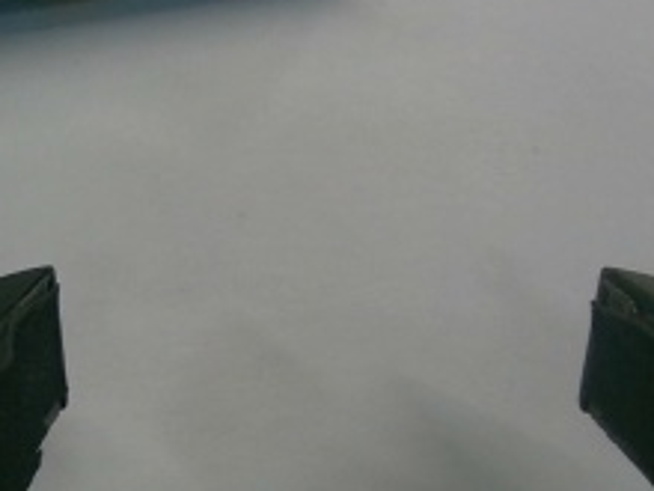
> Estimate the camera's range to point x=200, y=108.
0.158 m
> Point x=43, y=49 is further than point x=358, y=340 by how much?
0.028 m
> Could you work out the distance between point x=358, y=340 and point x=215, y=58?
0.084 m
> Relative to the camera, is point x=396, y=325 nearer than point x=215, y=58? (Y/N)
Y
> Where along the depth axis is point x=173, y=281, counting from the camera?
0.136 m
